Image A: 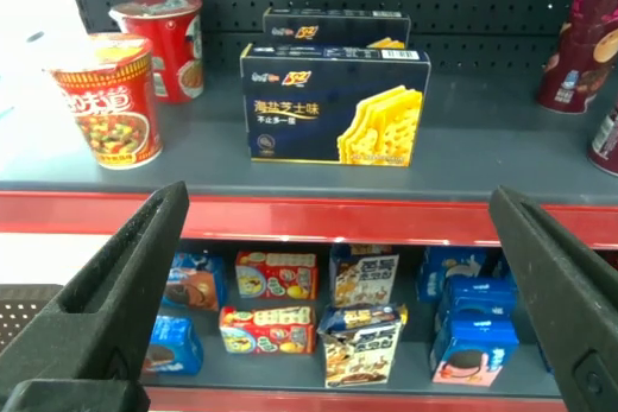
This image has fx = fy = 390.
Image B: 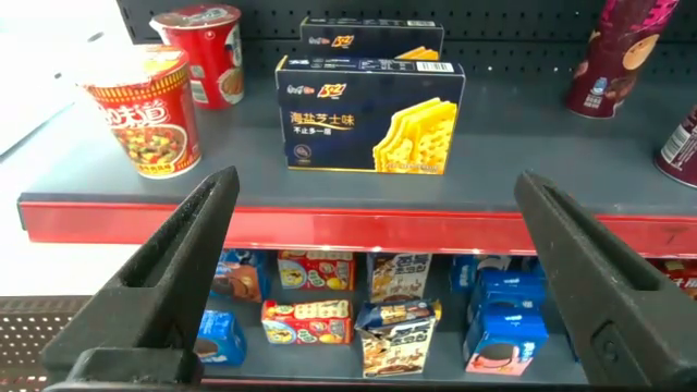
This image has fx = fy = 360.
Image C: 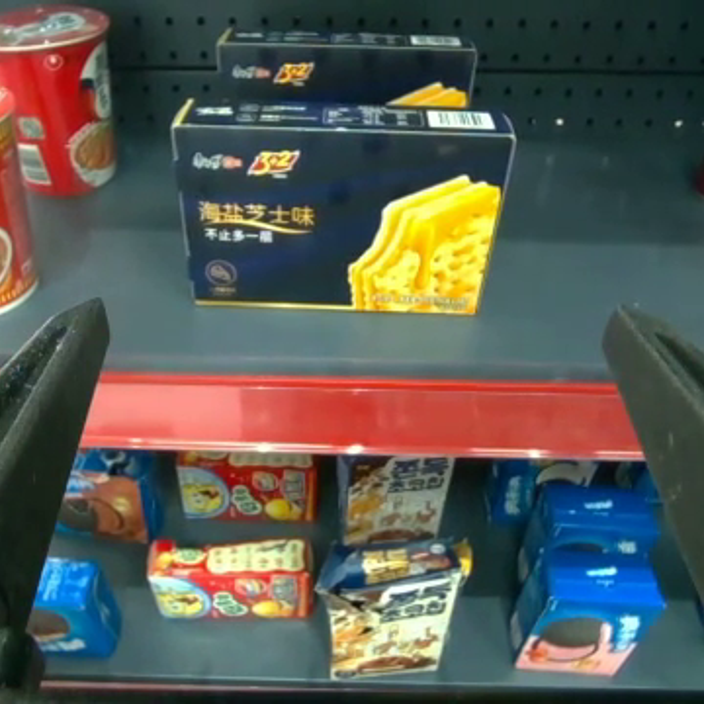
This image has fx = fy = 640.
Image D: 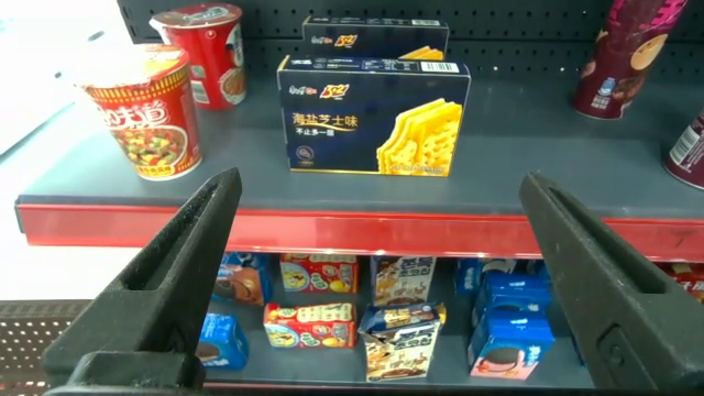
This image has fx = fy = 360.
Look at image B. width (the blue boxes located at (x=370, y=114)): 0.10 m.
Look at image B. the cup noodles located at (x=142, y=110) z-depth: 0.29 m.
